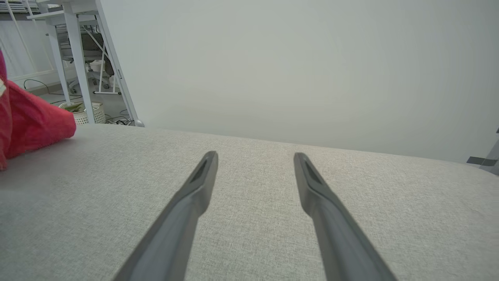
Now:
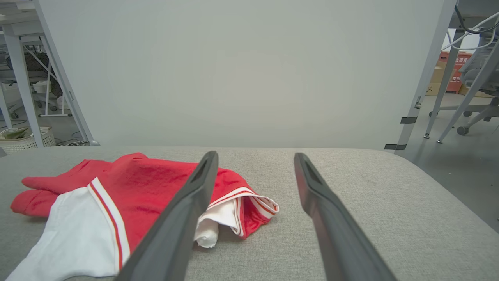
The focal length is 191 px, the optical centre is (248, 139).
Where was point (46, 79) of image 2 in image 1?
[101, 59]
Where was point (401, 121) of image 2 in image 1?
[497, 131]
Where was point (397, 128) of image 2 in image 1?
[487, 140]
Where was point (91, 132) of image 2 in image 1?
[136, 112]
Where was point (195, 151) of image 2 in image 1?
[240, 144]
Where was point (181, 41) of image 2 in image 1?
[232, 18]
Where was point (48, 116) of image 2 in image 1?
[101, 93]
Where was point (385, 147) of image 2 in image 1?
[468, 160]
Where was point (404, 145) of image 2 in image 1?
[495, 160]
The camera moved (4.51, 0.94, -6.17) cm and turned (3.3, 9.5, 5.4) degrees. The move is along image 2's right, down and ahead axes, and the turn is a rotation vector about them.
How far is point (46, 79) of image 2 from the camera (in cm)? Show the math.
Match in image 1: (101, 59)
Lens distortion: too large to triangulate
Depth ~ 197.5 cm
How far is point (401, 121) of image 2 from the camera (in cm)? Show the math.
Match in image 1: (497, 131)
Lens distortion: too large to triangulate
Depth ~ 57.8 cm
